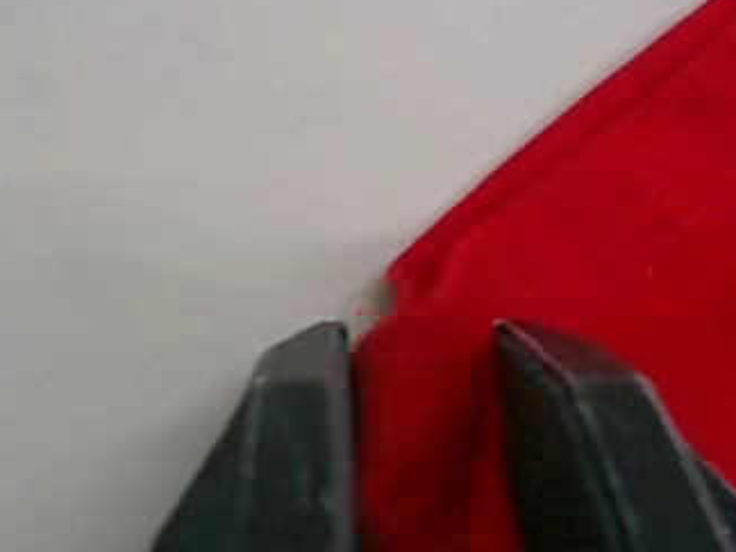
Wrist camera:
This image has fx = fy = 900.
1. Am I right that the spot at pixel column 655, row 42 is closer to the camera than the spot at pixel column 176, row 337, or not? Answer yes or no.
No.
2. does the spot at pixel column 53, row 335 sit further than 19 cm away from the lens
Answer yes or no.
No.
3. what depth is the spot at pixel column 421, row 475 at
Its depth is about 9.0 cm.
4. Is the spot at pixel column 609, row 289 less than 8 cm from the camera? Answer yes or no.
No.
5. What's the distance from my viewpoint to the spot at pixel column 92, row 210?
It's 10.0 cm away.
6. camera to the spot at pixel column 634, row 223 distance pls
Its depth is about 11.4 cm.
